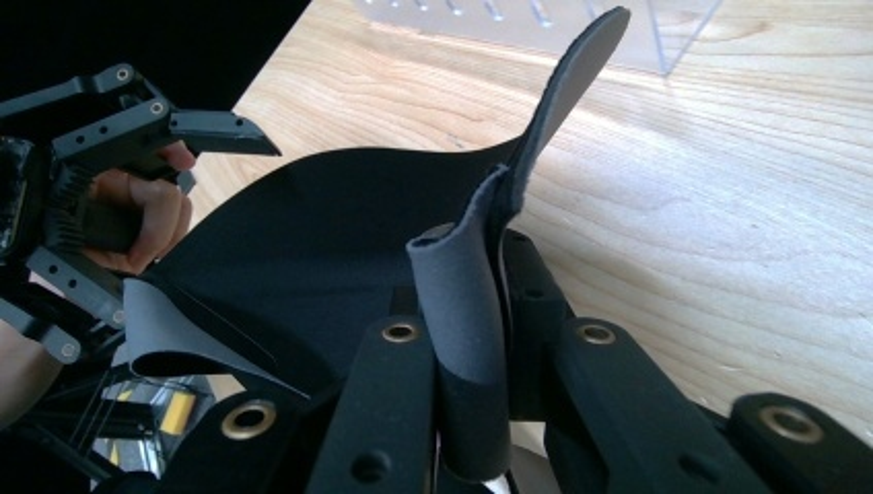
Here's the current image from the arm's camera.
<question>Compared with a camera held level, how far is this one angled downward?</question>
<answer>Roughly 49°.</answer>
